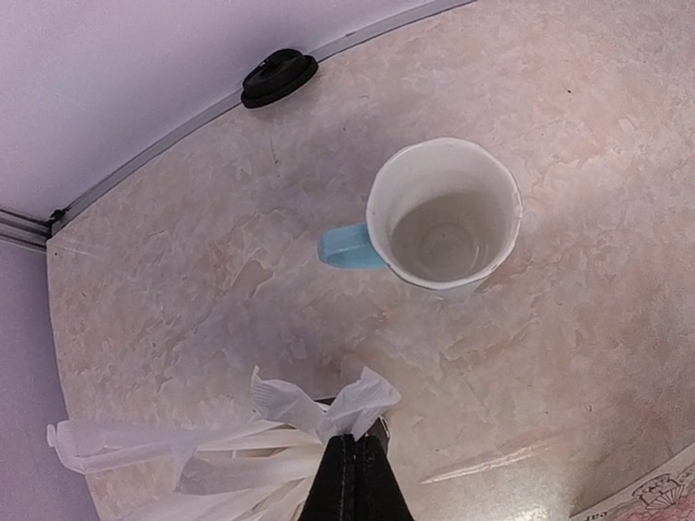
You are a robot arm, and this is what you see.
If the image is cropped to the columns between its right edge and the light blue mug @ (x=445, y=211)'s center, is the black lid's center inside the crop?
no
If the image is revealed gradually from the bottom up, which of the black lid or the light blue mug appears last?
the black lid
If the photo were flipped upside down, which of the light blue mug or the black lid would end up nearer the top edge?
the light blue mug
